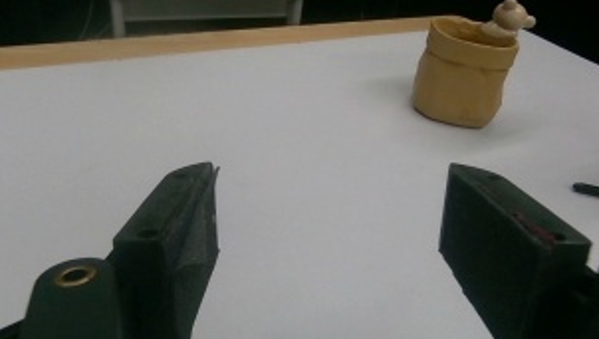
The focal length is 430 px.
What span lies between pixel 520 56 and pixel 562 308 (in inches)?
23.30

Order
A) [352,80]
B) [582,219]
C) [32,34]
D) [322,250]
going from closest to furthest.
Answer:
[322,250] → [582,219] → [352,80] → [32,34]

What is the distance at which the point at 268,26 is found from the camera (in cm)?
188.8

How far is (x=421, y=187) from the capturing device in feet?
1.053

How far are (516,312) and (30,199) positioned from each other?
26.9cm

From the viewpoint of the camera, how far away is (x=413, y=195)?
312 millimetres

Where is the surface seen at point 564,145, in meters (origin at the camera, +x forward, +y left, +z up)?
(0.402, -0.245, 0.022)

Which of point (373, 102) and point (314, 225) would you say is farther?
point (373, 102)

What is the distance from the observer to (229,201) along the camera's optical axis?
11.01 inches

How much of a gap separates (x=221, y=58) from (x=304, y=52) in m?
0.097

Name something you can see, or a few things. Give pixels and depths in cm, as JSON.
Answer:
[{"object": "holder", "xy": [463, 76], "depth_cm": 37.0}]

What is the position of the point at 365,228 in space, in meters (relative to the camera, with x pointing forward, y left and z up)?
(0.278, -0.043, -0.038)

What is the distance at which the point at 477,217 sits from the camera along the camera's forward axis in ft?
0.284

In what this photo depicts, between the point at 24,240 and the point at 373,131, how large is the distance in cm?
26.7

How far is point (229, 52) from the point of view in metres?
0.462

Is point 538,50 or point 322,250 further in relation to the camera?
point 538,50

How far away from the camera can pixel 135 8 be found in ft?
5.274

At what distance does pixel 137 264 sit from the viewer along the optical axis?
0.069 m
